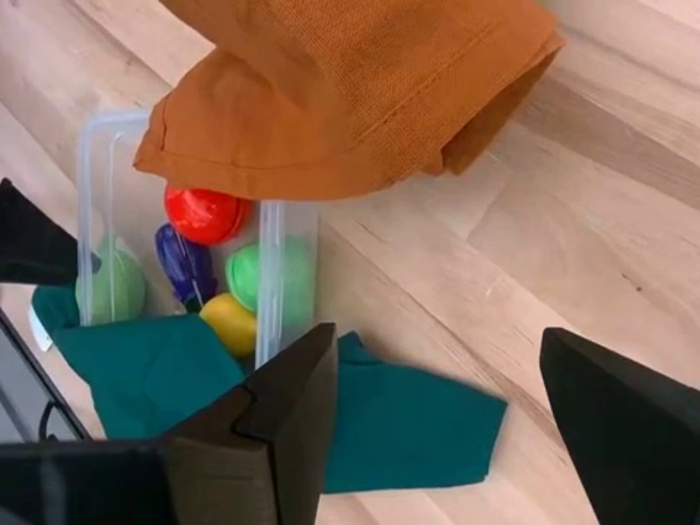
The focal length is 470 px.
Query: In the frame, is the green cloth at (417, 423) to the right or to the left of the box at (123, 213)?
[a] left
[b] right
Result: b
Query: If the robot picked up the box at (123, 213), which horizontal direction would it need to carry it to reach the orange cloth at (350, 94)?
[a] right
[b] left
Result: a
Query: Is 96 mm of forward travel enough to carry the fingertips beyond the point where they line up with the green cloth at (417, 423)?
[a] Yes
[b] No
Result: b
Query: Does moving the orange cloth at (350, 94) to where the green cloth at (417, 423) is mean moving it farther from the camera or closer to the camera?
[a] closer
[b] farther
Result: b
Query: Which is it for the box at (123, 213) to reach the orange cloth at (350, 94): farther from the camera, or closer to it?
[a] closer
[b] farther
Result: a
Query: On screen, must the green cloth at (417, 423) move down or up to reach the box at (123, 213)?
[a] down
[b] up
Result: b
